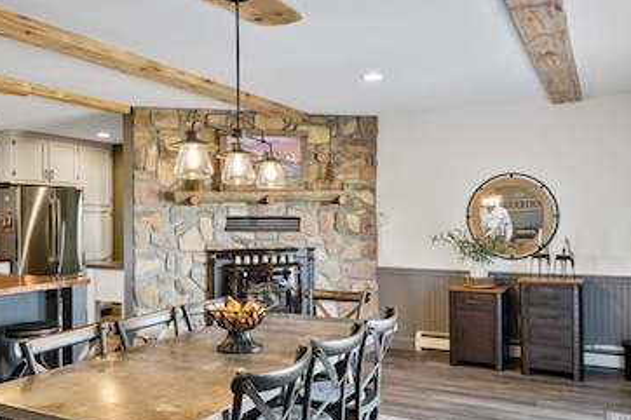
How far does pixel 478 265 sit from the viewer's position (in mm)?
5455

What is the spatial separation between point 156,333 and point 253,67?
2.53 m

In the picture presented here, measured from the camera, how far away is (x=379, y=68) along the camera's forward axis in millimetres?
4114

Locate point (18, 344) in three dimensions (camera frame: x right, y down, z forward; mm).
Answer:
(-1156, 521, 2230)

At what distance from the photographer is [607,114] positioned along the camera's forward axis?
5251 millimetres

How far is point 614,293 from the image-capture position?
522 centimetres

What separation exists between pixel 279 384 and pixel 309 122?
4.11m

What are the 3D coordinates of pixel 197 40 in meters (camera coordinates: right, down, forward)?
(-0.69, -0.98, 3.38)

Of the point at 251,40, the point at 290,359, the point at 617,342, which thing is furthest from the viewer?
the point at 617,342

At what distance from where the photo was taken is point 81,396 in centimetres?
200

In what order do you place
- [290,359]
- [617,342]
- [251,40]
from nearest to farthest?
[290,359]
[251,40]
[617,342]

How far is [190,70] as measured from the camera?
407 cm

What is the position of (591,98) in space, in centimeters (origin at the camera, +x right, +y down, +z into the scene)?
(244, -99, 529)

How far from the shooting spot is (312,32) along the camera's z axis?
3272 millimetres

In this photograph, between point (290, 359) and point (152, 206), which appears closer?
point (290, 359)

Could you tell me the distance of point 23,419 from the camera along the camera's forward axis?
1868mm

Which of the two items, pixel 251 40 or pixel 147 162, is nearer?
pixel 251 40

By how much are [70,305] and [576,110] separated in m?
4.63

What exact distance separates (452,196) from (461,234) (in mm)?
386

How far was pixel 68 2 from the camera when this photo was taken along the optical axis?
276 centimetres

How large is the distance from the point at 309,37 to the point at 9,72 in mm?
2152

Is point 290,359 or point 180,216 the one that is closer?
point 290,359

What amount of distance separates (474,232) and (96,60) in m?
3.74
